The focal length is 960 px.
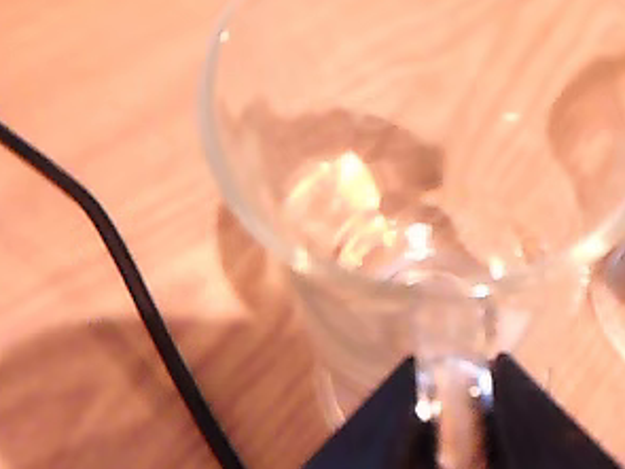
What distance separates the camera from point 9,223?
26.8cm

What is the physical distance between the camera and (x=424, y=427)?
0.115 metres

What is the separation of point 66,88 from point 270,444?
0.406ft

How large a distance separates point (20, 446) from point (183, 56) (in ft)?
0.401

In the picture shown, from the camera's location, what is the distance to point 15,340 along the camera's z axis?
25.2 centimetres

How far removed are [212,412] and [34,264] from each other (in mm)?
63

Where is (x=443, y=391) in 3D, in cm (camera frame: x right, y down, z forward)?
(1.6, 1.9, 11.5)

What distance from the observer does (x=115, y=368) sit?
0.814ft

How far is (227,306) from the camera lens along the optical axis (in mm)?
257

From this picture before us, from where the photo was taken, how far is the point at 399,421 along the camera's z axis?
11.0 cm

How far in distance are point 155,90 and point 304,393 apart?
0.105 m

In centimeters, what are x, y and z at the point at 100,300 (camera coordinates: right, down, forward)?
(-5.4, 1.7, 25.7)

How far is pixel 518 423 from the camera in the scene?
10.8 centimetres

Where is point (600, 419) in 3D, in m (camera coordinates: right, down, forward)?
(0.074, 0.048, 0.241)

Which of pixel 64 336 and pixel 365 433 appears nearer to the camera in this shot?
pixel 365 433

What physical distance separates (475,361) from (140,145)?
0.185 meters

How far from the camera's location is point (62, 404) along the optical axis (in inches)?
9.60

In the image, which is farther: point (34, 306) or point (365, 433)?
point (34, 306)

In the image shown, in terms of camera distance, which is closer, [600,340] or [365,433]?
[365,433]

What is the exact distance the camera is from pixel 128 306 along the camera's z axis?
0.842 ft

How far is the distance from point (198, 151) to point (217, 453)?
0.290 feet
